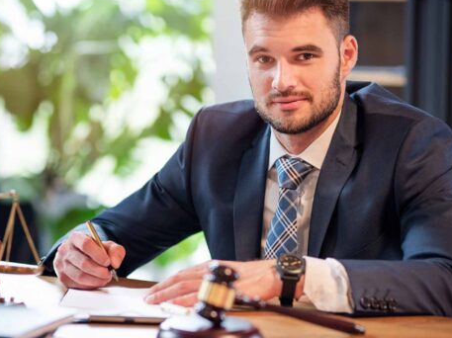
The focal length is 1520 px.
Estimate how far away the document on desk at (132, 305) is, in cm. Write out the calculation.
Endpoints: (60, 305), (188, 310)
True size ~ 15.5 cm
Apparent size = sqrt((188 - 60)**2 + (310 - 305)**2) = 128 px
Depth = focal length * true size / apparent size = 1520 * 15.5 / 128 = 184.1 cm
